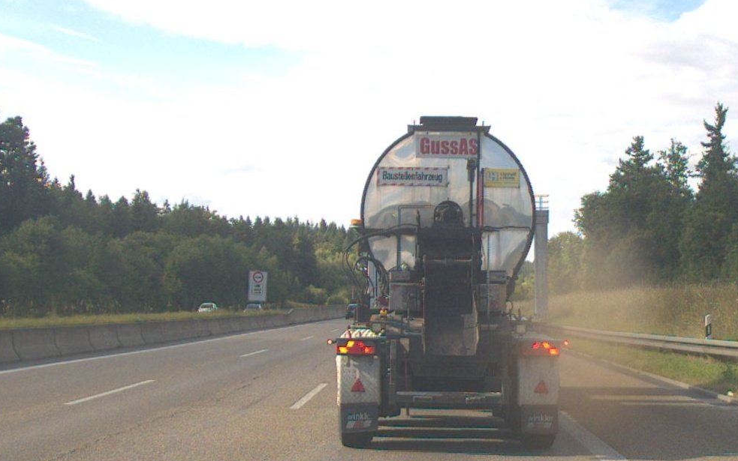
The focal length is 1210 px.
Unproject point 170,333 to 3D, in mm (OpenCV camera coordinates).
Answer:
(-8099, 4041, 50086)

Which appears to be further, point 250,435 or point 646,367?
point 646,367

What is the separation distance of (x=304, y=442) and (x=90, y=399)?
7.26m

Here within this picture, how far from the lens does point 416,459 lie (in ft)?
40.5

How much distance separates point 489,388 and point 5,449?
5249 mm

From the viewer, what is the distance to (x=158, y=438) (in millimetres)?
14282

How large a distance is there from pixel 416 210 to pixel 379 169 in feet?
2.03

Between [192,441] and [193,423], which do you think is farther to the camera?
[193,423]

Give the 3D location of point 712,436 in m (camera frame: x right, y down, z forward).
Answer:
(4.20, 2.40, 14.44)

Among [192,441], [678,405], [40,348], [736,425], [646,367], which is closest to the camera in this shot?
[192,441]

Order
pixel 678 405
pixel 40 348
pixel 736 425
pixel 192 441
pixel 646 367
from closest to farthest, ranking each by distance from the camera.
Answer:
pixel 192 441 → pixel 736 425 → pixel 678 405 → pixel 646 367 → pixel 40 348

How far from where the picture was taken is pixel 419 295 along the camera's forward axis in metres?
13.4

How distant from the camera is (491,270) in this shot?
13.0 m

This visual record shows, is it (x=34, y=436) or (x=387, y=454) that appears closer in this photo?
(x=387, y=454)

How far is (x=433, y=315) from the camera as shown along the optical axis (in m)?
13.3

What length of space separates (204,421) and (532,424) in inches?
213

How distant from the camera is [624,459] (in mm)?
12330

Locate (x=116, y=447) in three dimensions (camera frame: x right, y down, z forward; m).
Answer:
(-2.74, 2.25, 13.27)

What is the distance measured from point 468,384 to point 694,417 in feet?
13.7

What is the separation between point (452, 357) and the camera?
12.8 meters

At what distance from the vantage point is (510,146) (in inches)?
537

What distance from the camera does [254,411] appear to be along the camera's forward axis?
17.9 meters

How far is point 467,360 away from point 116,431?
472 cm
